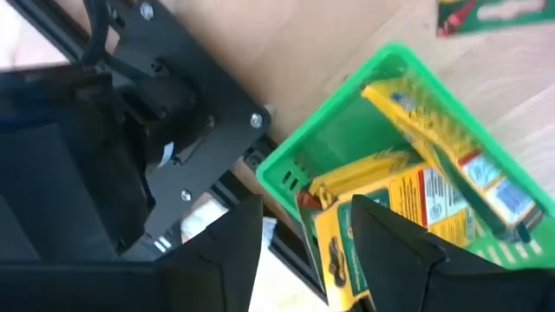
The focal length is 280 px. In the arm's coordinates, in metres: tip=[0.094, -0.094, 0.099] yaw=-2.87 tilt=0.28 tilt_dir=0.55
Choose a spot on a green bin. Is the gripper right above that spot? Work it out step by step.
Green bin: pixel (348, 138)
Going straight down, the gripper lands at: (335, 123)
Error right in the picture ≈ 0.009 m
Error up in the picture ≈ -0.011 m
Picture right, in the arm's axes = (cos(yaw), sin(yaw)) = (cos(-2.87), sin(-2.87)) = (-0.963, -0.268)
Picture up, in the arm's axes = (-sin(yaw), cos(yaw)) = (0.268, -0.963)
Move = error right × picture right + error up × picture up = 0.009 × (-0.963, -0.268) + (-0.011) × (0.268, -0.963) = (-0.012, 0.008) m
Target = tip + move = (0.094, -0.094) + (-0.012, 0.008) = (0.082, -0.086) m
Distance to move = √((-0.012)² + 0.008²) = 0.014 m
Lined up (within 0.02 m)? 0.014 < 0.02, so yes
